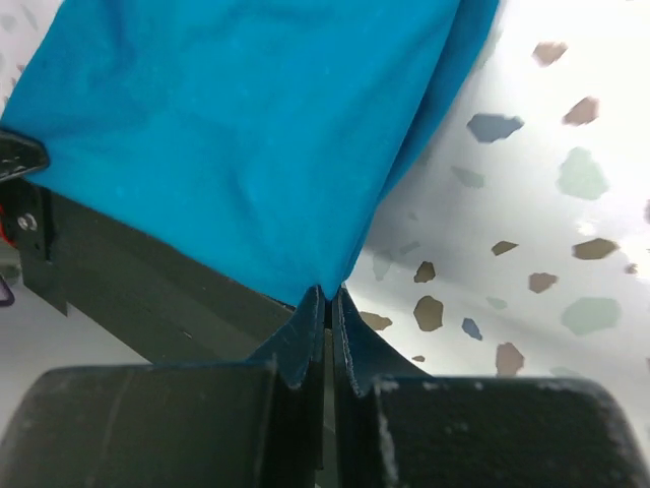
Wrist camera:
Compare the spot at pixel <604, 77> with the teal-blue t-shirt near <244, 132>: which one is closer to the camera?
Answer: the spot at pixel <604, 77>
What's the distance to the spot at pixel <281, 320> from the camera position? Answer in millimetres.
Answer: 233 millimetres
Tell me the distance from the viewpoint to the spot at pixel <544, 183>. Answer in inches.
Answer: 6.0 inches
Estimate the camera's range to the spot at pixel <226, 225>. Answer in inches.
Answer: 7.6 inches
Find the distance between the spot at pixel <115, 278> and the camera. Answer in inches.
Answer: 11.9 inches
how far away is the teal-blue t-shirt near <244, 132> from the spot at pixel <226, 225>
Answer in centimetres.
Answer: 4.5 centimetres
